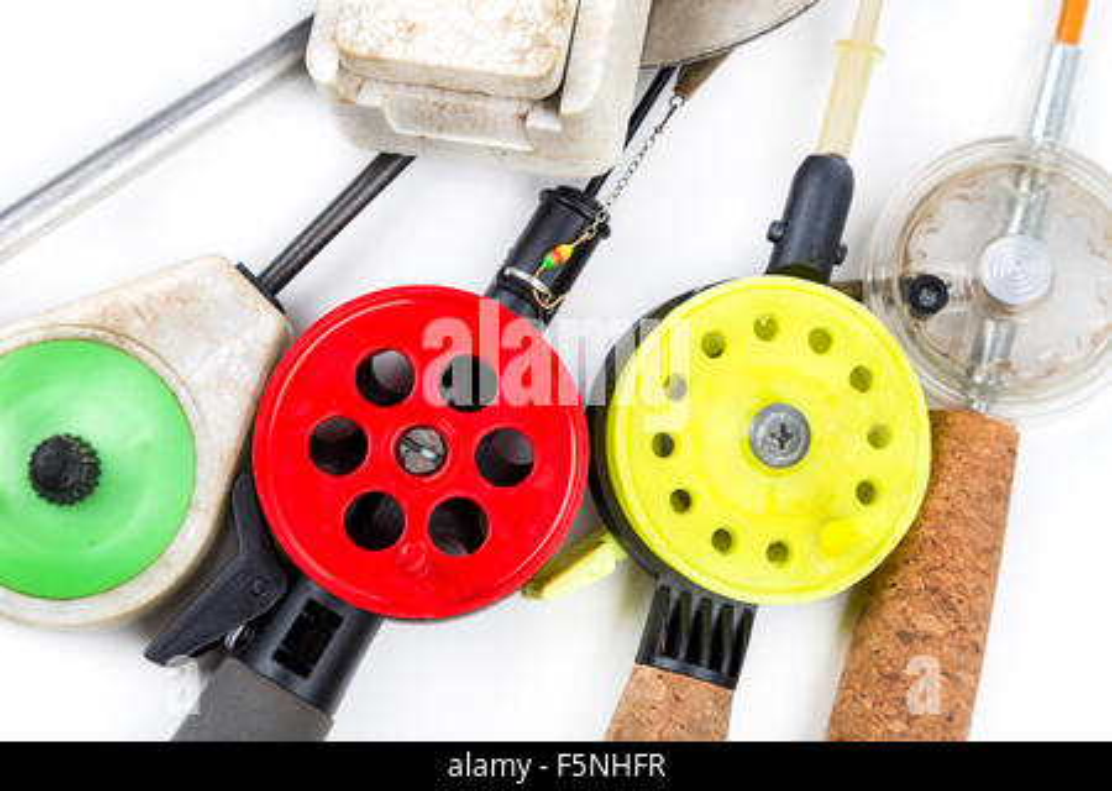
### depth of the black plastic clip
Give it in cm. Leave out the unit.
31.5

### Please estimate how far the yellow fishing reel at column 762, row 441 lies from the ribbed black grip at column 695, row 634. Give it in cm. Leave out the unit.
4.0

### Guess how far the red fishing reel at column 421, row 453 is from the lens. Give it in cm. Leave out the unit.
31.4

### How much more distant than the black rubber grip at column 250, row 710 is the spot at column 1039, row 82 in cm? Leave out the unit.
4.9

### Estimate how far from the lens the ribbed black grip at column 695, row 634 is. Give it in cm. Leave out the unit.
32.9

### From where this photo was taken, how far away is the spot at column 3, row 456 in cm? Leave out the unit.
31.1

### How far off is the yellow fishing reel at column 762, row 441 from whoever took this picture in cm? Leave out the unit.
32.4

